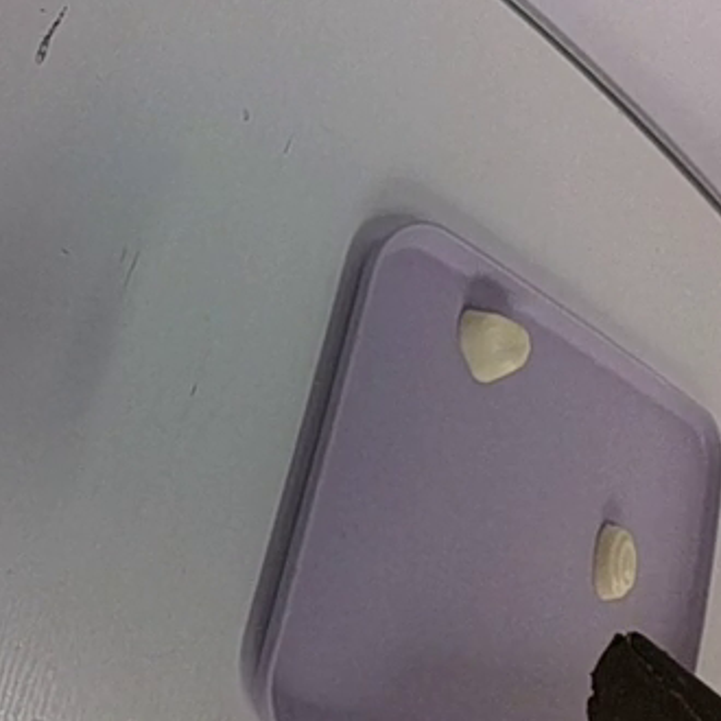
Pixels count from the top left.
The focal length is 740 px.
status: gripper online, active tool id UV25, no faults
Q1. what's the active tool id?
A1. it's UV25

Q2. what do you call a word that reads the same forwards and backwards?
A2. it's called a palindrome.

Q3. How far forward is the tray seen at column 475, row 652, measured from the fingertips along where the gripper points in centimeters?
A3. about 14.0cm

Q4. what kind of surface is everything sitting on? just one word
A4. table

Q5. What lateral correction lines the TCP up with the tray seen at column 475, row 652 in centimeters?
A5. 8.7cm right

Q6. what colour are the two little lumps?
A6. they're a pale cream colour.

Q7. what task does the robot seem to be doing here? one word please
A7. picking

